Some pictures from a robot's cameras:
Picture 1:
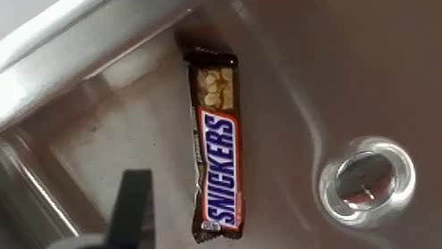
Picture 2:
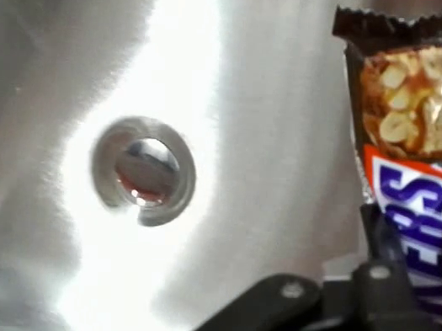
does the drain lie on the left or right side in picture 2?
left

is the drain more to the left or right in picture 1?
right

